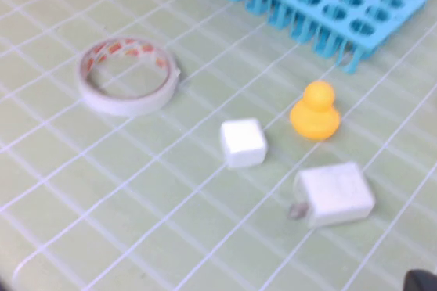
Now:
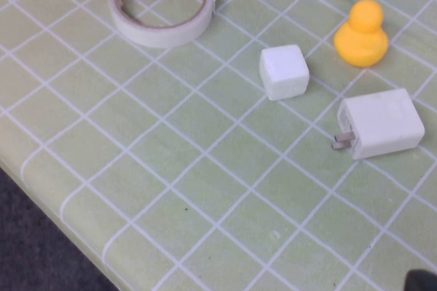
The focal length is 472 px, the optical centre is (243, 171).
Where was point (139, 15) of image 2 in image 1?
[104, 85]
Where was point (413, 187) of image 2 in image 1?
[365, 255]
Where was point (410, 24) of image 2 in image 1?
[360, 102]
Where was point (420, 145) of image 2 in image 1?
[371, 215]
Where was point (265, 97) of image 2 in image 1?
[225, 165]
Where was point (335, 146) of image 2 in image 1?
[291, 215]
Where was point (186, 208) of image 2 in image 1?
[143, 275]
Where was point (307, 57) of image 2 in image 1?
[265, 129]
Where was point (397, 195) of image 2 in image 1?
[351, 263]
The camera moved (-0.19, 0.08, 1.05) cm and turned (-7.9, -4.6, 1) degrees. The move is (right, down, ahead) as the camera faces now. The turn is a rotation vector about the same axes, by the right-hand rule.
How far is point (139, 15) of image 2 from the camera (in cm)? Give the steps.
Match in image 1: (104, 85)
Lens distortion: small
Without the rotation = (104, 85) rotated by (7.9, 4.6, -1) degrees = (138, 20)
Shift in y = 20 - 15 = 5 px, too small to triangulate
Estimated depth ≈ 44.6 cm
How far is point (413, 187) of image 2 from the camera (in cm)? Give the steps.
Match in image 1: (365, 255)
Lens distortion: small
Without the rotation = (365, 255) rotated by (7.9, 4.6, -1) degrees = (405, 188)
Shift in x = 405 - 413 = -8 px, too small to triangulate
Estimated depth ≈ 37.9 cm
